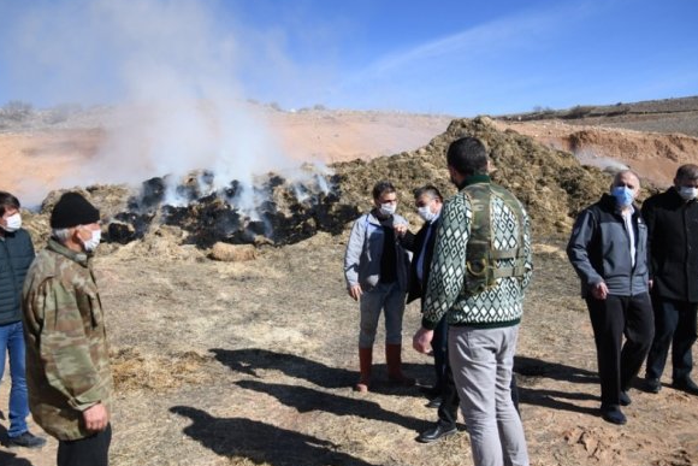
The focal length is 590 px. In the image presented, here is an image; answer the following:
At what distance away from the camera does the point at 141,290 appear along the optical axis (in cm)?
838

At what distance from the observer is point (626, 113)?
4994 centimetres

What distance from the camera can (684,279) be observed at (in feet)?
15.4

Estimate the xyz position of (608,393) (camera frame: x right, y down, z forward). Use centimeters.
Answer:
(186, 115, 428)

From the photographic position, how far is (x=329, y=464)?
3.87m

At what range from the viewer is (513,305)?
113 inches

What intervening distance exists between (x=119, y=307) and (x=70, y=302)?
17.9ft

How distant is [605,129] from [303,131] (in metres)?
13.5

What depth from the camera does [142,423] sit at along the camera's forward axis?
455 cm

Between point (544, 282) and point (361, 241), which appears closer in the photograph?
point (361, 241)

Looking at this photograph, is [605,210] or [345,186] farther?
[345,186]

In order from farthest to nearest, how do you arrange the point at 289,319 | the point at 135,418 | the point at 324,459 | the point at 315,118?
the point at 315,118
the point at 289,319
the point at 135,418
the point at 324,459

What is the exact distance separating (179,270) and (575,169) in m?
10.8

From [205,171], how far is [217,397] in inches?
432

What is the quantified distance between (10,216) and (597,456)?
4.05 metres

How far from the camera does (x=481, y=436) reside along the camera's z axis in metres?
2.86

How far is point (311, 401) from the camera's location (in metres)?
4.98

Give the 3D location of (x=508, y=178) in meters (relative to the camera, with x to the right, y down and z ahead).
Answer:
(3.97, -1.35, 14.73)

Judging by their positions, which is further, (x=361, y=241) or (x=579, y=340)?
(x=579, y=340)

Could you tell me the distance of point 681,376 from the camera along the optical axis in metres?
4.82

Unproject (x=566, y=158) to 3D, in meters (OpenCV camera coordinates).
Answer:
(5.98, -2.06, 16.30)

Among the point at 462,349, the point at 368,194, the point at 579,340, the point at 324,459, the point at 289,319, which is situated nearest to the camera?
the point at 462,349

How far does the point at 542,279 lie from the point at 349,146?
17.9m
